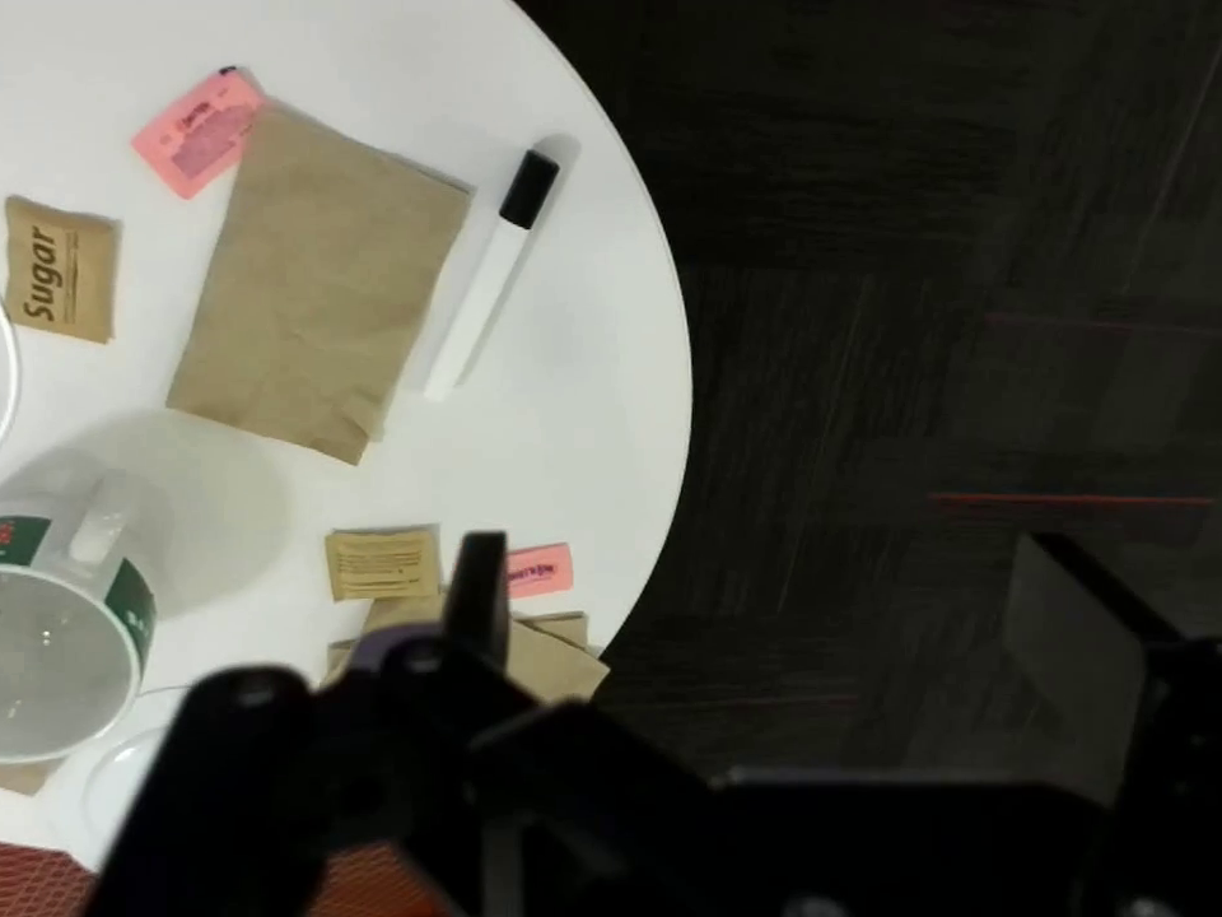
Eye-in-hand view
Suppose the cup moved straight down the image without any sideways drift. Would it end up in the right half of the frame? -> no
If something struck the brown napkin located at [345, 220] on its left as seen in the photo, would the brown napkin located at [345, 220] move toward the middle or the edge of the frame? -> the middle
